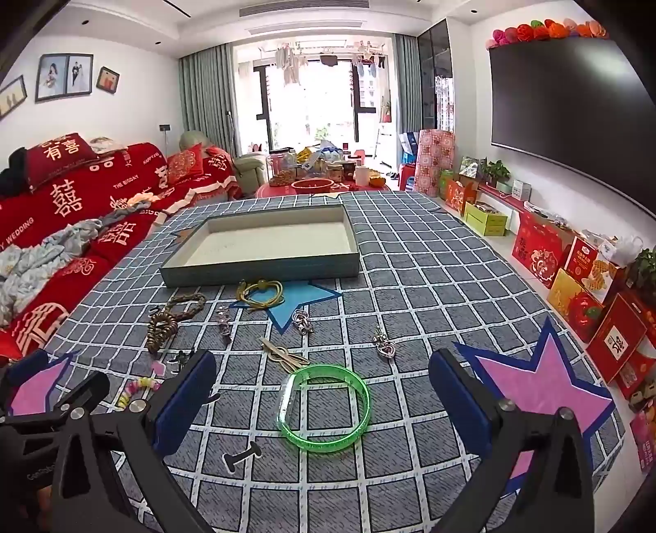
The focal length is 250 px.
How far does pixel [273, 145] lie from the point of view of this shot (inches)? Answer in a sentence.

In camera coordinates, pixel [273, 145] has a depth of 171.5 in.

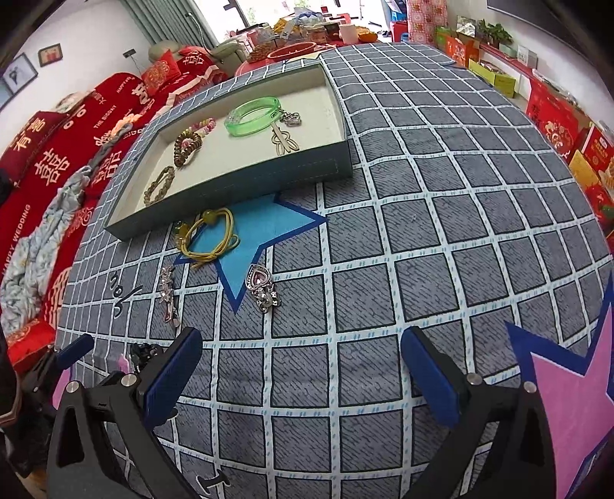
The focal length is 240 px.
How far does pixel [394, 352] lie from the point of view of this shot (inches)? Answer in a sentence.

In camera coordinates, pixel [394, 352] has a depth of 4.5 in.

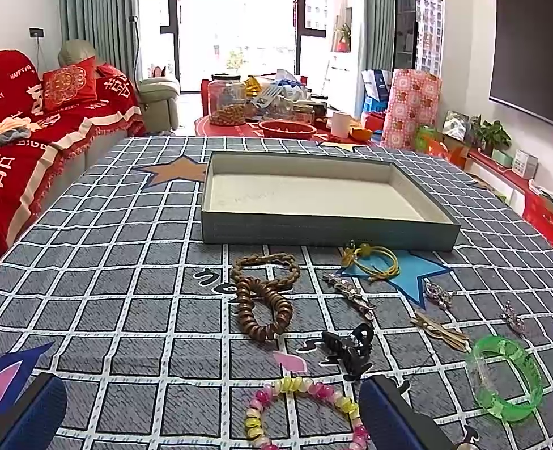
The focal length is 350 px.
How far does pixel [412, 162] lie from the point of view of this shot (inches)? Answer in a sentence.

In camera coordinates, pixel [412, 162] has a depth of 27.7 in.

